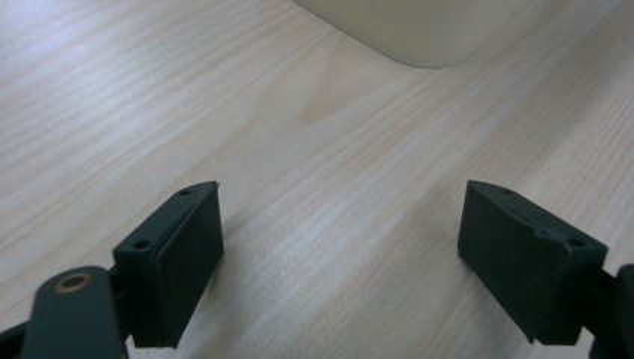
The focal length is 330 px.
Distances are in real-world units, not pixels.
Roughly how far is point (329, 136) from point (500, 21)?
4.26 inches

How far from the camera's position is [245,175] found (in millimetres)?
118

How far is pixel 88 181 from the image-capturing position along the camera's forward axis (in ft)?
0.379

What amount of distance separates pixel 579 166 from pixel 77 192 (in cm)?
18.5

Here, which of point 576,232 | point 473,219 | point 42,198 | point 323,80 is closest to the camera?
point 576,232

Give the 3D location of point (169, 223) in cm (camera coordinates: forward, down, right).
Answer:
(6.9, 0.9, -3.2)

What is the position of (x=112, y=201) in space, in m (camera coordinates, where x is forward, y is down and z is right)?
(0.112, 0.007, -0.071)

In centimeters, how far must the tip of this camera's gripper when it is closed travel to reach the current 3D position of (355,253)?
1.9

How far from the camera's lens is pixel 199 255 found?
0.258 ft

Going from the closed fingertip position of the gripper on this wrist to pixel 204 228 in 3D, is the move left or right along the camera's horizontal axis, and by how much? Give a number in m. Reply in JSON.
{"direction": "left", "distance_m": 0.038}

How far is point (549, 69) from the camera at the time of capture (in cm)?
14.8

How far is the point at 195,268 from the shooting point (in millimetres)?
77

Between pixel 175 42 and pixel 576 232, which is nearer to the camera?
pixel 576 232

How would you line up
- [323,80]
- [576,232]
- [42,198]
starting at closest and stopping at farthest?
[576,232] < [42,198] < [323,80]

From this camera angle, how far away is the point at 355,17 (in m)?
0.144

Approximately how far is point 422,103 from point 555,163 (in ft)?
0.181

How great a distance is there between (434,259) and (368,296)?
0.025 metres

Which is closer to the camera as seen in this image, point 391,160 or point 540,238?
point 540,238

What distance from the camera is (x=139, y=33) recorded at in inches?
6.09

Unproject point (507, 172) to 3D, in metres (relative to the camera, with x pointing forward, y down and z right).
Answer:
(0.121, -0.003, 0.071)

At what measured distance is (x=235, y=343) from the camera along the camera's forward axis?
0.092 meters

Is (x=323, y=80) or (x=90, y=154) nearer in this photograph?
(x=90, y=154)

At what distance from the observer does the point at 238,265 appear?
102 millimetres

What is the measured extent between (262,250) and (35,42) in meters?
0.150

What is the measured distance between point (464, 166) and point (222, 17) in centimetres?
13.4

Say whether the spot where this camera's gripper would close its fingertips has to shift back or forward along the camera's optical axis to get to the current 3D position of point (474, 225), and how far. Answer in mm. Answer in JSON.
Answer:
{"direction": "back", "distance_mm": 30}

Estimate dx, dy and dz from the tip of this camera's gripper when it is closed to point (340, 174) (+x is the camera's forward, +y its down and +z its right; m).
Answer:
(0.006, -0.009, -0.001)
